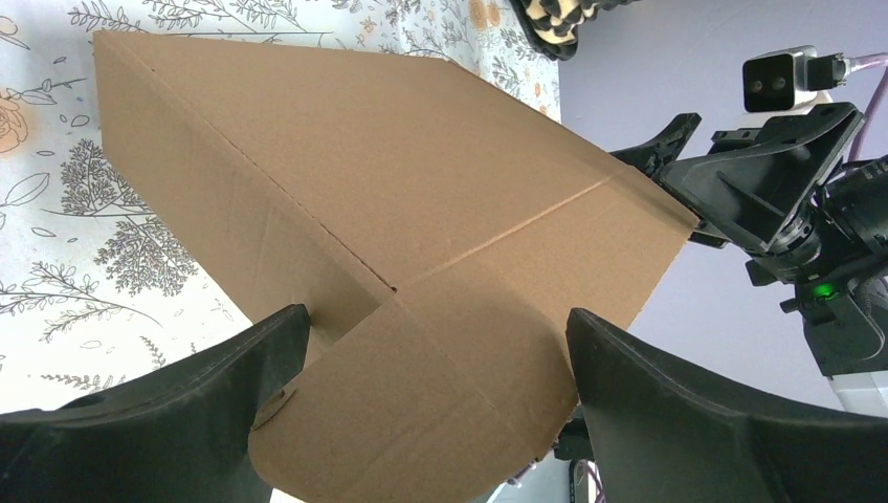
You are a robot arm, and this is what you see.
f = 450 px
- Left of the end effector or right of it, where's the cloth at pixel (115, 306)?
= left
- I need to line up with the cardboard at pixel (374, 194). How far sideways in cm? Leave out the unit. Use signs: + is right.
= -2.5
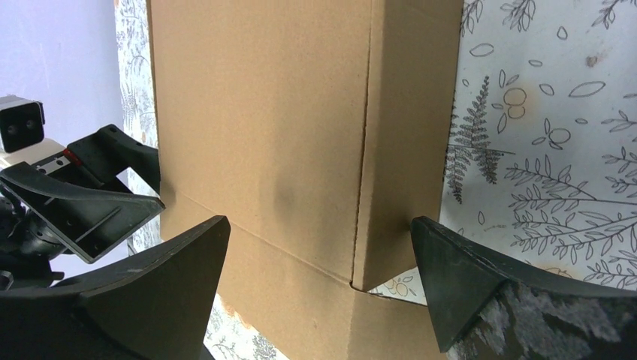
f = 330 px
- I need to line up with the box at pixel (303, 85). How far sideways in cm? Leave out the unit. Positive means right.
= -0.7
